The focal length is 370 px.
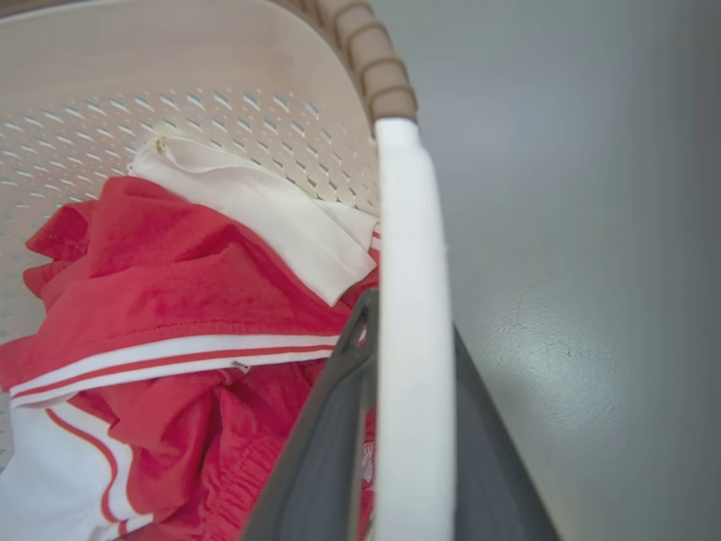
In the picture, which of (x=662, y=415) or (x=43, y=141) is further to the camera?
(x=43, y=141)

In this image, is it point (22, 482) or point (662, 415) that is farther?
point (22, 482)

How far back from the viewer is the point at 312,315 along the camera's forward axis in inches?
6.71

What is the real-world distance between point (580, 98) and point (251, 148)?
183mm

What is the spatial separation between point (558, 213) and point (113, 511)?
0.878ft

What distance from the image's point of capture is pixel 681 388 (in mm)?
157

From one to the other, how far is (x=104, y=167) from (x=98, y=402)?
13.0cm

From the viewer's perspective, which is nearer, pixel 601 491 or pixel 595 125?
pixel 601 491

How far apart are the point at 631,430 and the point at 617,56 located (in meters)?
0.201

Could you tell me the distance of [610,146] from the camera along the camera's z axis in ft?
0.614

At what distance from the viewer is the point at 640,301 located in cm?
16.9

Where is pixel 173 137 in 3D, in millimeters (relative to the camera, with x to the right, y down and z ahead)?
(-96, -68, 192)

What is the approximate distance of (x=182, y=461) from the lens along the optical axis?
16.9 centimetres

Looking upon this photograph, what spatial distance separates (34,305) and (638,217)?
1.157 feet

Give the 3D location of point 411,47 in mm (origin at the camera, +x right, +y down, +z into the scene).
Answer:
(34, -147, 237)

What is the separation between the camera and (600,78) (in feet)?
0.642

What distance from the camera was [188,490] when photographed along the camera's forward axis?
17.0cm

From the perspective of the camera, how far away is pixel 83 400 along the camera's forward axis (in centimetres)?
18.5

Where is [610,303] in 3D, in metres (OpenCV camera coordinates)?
(0.125, 0.017, 0.174)

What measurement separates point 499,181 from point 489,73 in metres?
0.072

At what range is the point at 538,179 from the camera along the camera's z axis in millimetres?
196
